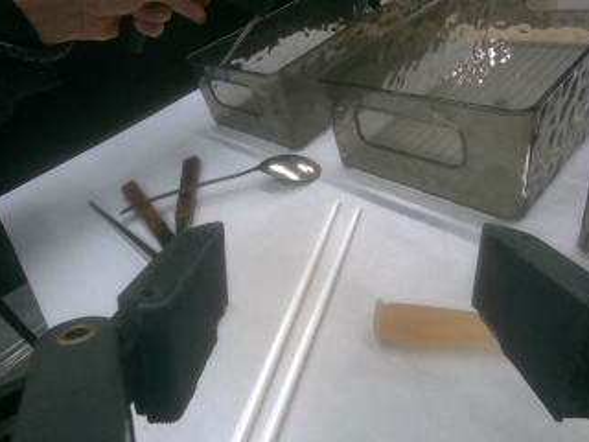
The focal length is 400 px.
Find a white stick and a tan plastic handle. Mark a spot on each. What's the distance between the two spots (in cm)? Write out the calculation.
White stick: at (284, 334), depth ≈ 22.7 cm
Tan plastic handle: at (411, 325), depth ≈ 19.6 cm
Gap across the image ≈ 6.6 cm
Depth gap = 22.7 - 19.6 = 3.1 cm
Distance = sqrt(gap across the image^2 + depth gap^2) = sqrt(6.6^2 + 3.1^2) = 7.3 cm
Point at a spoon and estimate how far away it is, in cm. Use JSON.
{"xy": [293, 170], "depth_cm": 34.0}
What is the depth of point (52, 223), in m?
0.386
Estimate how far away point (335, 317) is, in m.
0.227
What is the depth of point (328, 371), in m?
0.204
